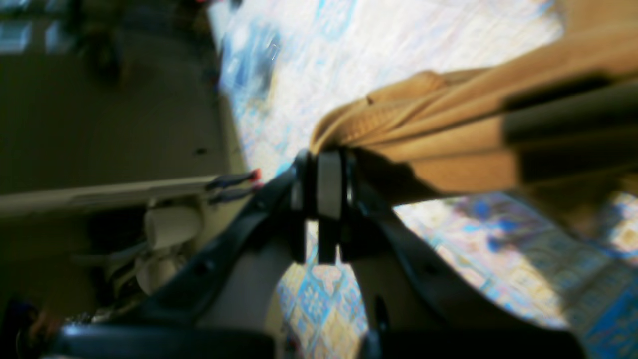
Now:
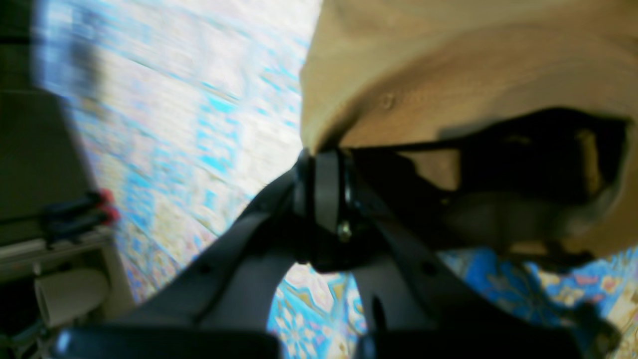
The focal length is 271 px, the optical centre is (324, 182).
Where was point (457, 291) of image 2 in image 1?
on the gripper
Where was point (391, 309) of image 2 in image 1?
on the gripper
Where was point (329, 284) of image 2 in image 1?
[497, 296]
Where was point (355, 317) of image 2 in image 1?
hidden
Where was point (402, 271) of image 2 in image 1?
on the gripper
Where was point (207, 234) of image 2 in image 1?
hidden
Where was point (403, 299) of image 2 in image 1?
on the gripper
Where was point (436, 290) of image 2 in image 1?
on the gripper
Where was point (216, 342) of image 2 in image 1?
on the gripper
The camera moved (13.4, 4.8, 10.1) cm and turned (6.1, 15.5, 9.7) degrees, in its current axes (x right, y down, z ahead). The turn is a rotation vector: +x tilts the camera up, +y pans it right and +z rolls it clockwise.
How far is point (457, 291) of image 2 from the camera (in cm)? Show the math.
Same point in image 1: it moves with the camera, so can't triangulate
Depth by eye: about 5.8 cm
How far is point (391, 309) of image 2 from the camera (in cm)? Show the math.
Same point in image 1: it moves with the camera, so can't triangulate
Depth by eye: about 7.2 cm
